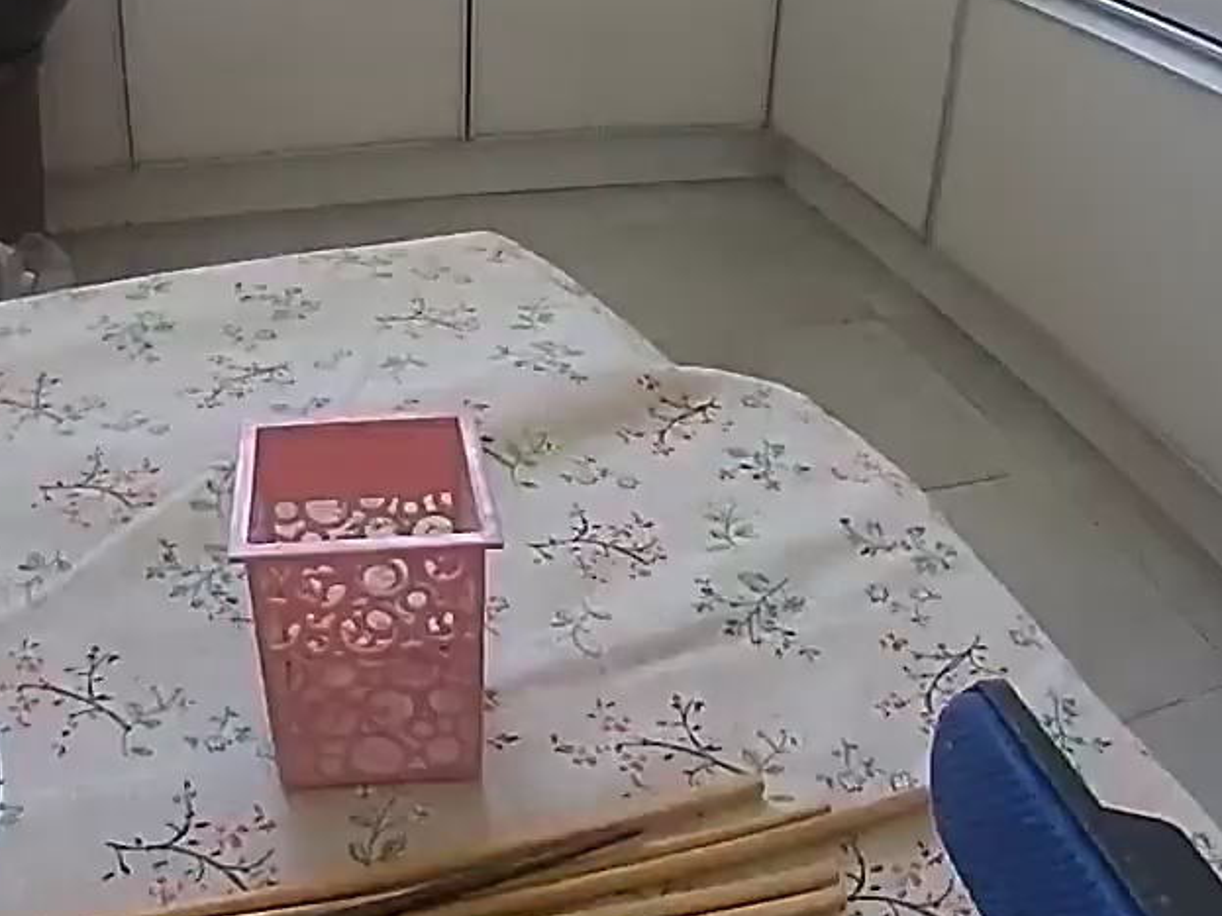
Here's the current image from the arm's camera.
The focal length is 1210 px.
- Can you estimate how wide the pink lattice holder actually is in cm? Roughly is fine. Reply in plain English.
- For the pink lattice holder, the width is 7 cm.
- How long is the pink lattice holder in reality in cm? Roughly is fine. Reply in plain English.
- End to end, the pink lattice holder spans about 12 cm.
